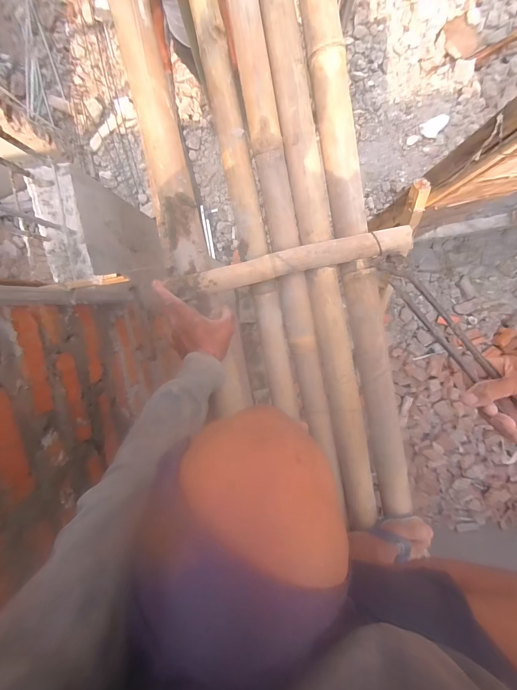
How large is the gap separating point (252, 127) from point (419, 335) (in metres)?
2.23

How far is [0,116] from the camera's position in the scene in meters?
1.64

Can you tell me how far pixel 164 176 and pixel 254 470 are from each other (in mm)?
483

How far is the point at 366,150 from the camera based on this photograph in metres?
2.24

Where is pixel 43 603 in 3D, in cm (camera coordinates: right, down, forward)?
(-13.1, 15.7, 18.2)

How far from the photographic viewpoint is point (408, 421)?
7.583ft

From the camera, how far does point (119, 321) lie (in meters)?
0.65

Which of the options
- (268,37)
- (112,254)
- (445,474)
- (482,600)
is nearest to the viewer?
(482,600)

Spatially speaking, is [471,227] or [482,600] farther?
[471,227]

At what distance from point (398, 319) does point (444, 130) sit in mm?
1358

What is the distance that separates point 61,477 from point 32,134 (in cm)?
230.6

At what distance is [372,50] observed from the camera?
2.06 meters

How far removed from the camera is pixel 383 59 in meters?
2.07

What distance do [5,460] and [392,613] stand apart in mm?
473

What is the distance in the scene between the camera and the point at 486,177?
2.494 feet

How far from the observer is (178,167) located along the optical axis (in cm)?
48.2

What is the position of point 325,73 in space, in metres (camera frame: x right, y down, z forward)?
(0.101, -0.411, 0.452)

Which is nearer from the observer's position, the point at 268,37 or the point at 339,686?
the point at 339,686

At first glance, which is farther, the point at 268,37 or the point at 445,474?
the point at 445,474

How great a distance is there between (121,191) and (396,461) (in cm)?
252.9

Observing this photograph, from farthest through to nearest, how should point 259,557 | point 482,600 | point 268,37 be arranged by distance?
point 268,37 > point 482,600 > point 259,557

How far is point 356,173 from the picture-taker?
48.7 centimetres

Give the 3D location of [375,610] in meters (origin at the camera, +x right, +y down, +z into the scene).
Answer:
(0.131, 0.296, 0.334)
